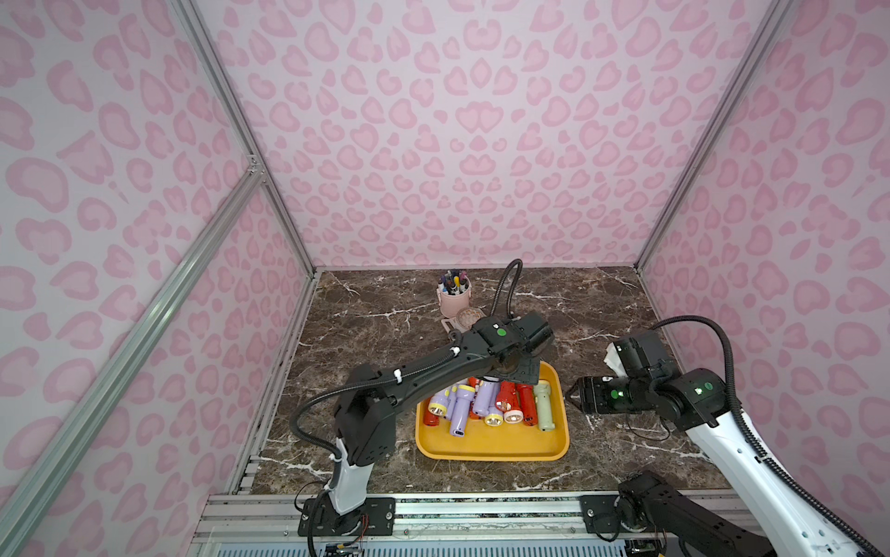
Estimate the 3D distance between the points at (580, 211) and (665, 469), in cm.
74.0
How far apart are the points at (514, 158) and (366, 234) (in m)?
0.532
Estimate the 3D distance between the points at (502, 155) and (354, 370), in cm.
73.2
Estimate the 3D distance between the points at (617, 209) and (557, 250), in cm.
23.0
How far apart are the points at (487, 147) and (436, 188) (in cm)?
19.0
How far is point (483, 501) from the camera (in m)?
0.781
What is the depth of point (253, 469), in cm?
83.0
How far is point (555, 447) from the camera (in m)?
0.836
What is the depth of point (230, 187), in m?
0.857
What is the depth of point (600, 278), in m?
1.194
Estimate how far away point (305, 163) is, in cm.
97.2
